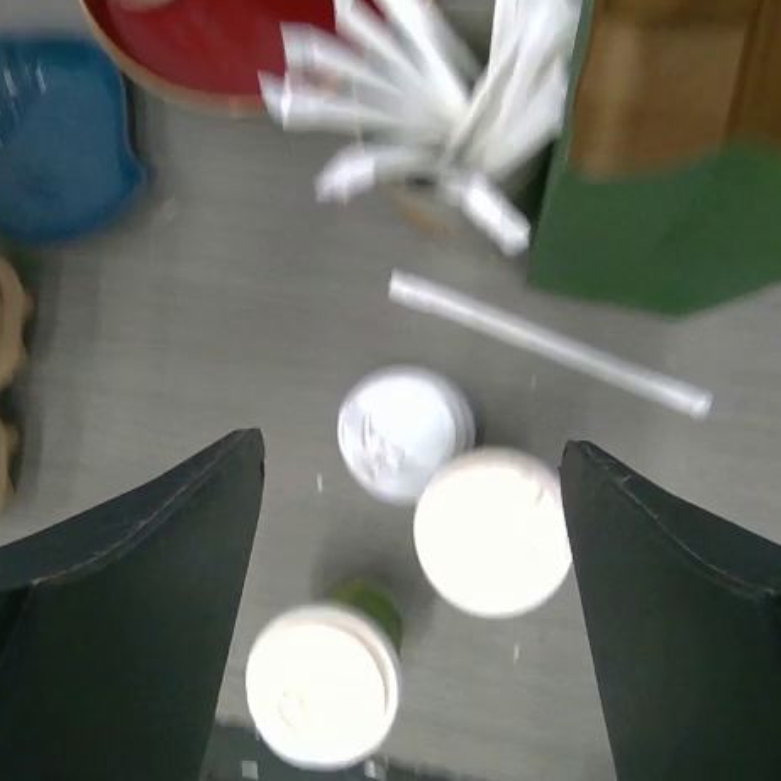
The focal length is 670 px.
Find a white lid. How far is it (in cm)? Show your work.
Position in the image: (492, 536)
Edge pixels: (477, 450), (504, 616)
Apparent size = sqrt((504 - 477)^2 + (616 - 450)^2) = 168 px
Physical size: about 9.2 cm
Distance = focal length * physical size / apparent size = 670 * 9.2 / 168 = 36.7 cm
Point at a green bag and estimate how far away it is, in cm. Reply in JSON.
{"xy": [673, 212], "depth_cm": 25.0}
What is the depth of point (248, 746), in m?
0.495
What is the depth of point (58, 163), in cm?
51.3
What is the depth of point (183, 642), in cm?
10.3
